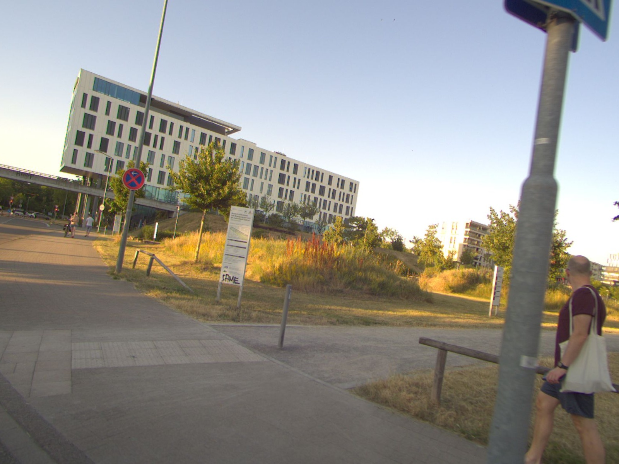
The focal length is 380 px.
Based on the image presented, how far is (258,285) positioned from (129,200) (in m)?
16.3

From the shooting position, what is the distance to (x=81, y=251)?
16189 millimetres

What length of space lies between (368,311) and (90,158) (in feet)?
256

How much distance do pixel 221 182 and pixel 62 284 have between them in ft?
29.7

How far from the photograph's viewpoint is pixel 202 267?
1581 centimetres

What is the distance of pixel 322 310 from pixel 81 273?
6192 mm

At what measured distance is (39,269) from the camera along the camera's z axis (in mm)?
9331

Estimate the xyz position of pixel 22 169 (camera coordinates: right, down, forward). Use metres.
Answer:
(-43.66, -9.13, 58.68)

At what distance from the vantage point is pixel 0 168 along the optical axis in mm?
56739

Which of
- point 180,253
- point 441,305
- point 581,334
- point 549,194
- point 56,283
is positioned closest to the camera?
point 549,194

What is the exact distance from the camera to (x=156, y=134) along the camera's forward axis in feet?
264

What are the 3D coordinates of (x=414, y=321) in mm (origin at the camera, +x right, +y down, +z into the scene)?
(2893, 2384, 10392)

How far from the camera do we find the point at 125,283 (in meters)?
9.09

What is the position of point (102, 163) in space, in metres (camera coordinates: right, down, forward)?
(-40.27, -12.76, 74.91)

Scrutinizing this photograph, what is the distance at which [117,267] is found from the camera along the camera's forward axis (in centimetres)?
1159

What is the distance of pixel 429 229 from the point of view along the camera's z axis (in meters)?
43.8

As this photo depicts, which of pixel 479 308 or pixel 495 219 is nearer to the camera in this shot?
pixel 479 308

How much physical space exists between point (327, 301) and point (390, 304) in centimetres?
307

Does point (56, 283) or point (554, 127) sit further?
point (56, 283)

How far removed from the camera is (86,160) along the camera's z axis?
73469 millimetres

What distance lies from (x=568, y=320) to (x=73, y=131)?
279ft

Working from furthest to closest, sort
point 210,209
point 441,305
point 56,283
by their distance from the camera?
point 441,305 → point 210,209 → point 56,283
